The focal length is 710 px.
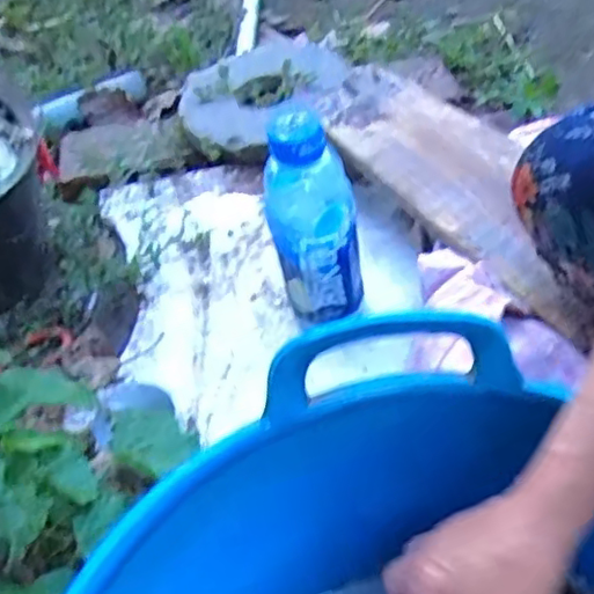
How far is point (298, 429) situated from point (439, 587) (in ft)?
0.38

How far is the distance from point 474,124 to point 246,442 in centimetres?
45.6

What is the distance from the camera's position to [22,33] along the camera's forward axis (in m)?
1.15

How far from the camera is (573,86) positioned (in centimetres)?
94.3

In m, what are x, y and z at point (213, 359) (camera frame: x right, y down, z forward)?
(-0.074, 0.061, 0.677)

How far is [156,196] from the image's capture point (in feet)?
2.74

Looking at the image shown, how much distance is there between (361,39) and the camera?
3.434ft

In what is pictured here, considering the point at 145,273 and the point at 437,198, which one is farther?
the point at 145,273

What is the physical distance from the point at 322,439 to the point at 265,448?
35mm

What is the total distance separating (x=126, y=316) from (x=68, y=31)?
603 millimetres

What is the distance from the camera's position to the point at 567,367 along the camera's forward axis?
522 millimetres

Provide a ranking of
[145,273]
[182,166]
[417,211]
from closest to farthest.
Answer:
[417,211], [145,273], [182,166]

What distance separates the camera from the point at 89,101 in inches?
38.84

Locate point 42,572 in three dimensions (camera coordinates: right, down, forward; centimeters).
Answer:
(-16.1, 17.9, 46.8)

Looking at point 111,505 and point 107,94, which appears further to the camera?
point 107,94

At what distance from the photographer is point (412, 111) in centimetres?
73.9

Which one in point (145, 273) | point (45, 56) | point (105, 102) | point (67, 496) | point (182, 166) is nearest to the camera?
point (67, 496)

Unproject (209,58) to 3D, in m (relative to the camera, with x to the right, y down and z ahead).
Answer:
(-0.118, -0.334, 1.072)

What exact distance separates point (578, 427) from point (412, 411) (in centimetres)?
11.9

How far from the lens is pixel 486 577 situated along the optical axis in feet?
1.07

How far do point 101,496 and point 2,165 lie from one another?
311mm

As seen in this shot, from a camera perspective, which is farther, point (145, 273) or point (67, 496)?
point (145, 273)

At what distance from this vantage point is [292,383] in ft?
1.26
